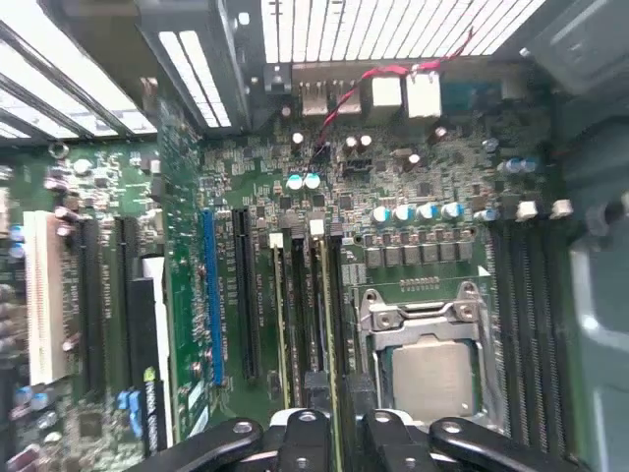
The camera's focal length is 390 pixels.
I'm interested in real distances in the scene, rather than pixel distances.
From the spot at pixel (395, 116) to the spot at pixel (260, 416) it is 17.6 cm.
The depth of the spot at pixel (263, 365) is 21.1 cm.
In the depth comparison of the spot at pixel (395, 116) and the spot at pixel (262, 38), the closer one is the spot at pixel (262, 38).
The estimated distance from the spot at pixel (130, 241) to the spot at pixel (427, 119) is 16.7 cm.
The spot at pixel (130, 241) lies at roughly 20.4 cm from the camera.
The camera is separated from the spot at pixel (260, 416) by 20.9 cm.
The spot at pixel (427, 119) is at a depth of 20.0 cm.
